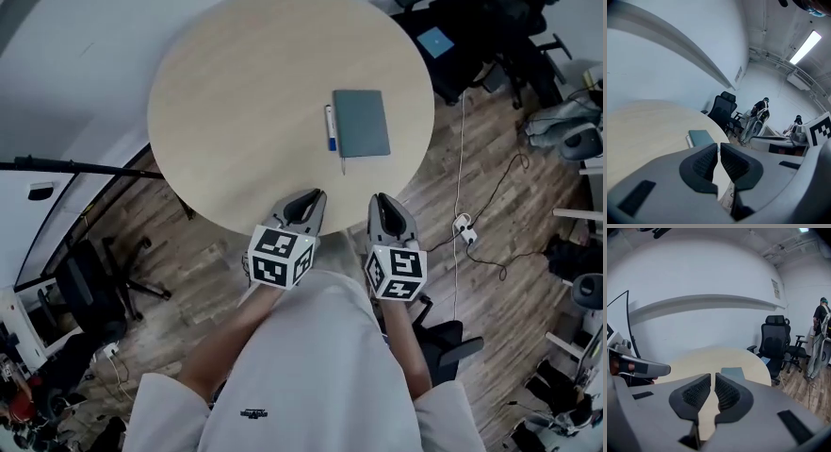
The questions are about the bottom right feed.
**Depth estimate for the point at (x=717, y=340), please. Give it in centimetres.**
130.1cm.

**Estimate how far from the lens the point at (x=653, y=351) is. Give it in centimetres.**
89.1cm.

**Say the depth of the notebook located at (x=733, y=372). Give it in centimetres.**
50.7cm.

**Depth estimate for the point at (x=691, y=308), please. Give it in centimetres.**
101.1cm.

**Report the depth value at the point at (x=690, y=297). Give it in centimetres.**
88.4cm.

